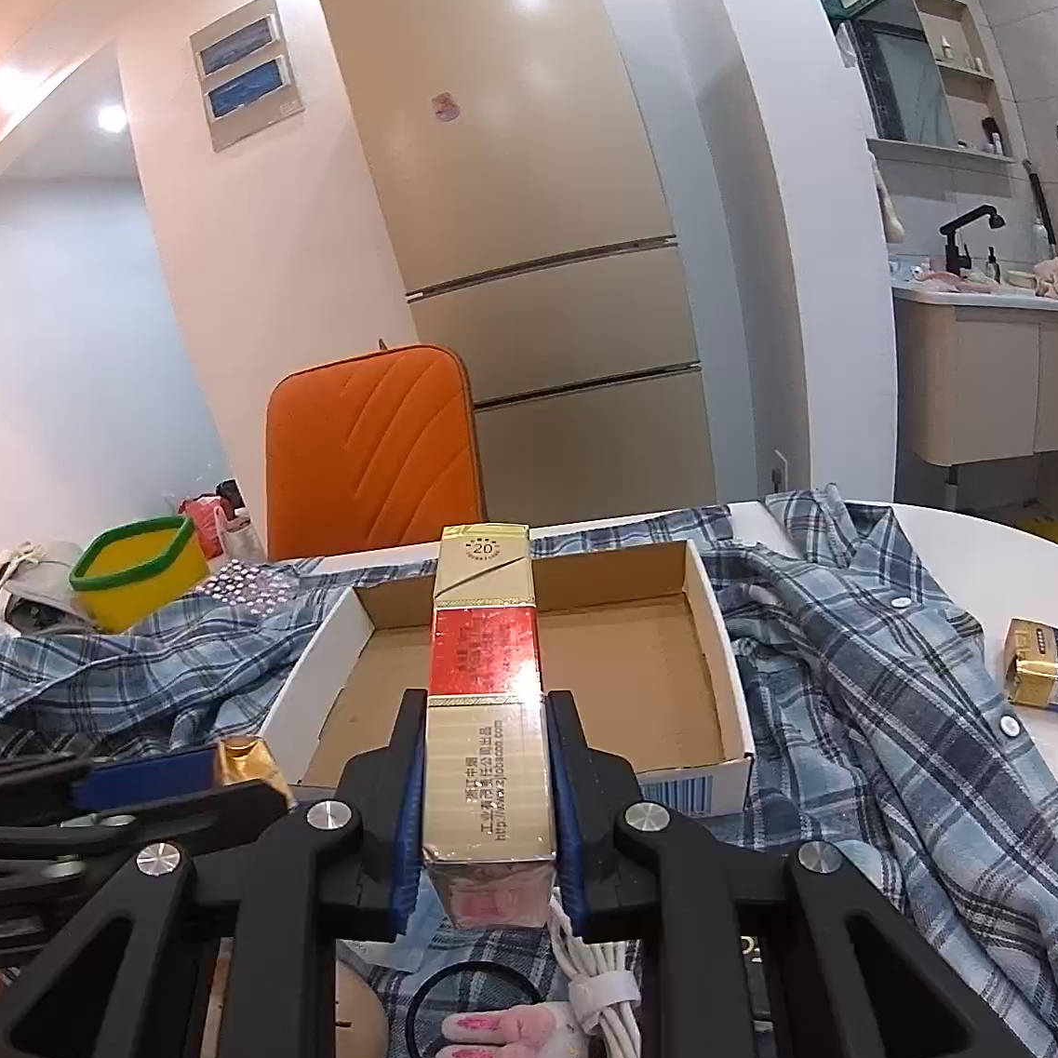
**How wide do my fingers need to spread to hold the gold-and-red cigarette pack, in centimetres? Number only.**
2.2

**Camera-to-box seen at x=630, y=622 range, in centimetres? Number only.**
35.9

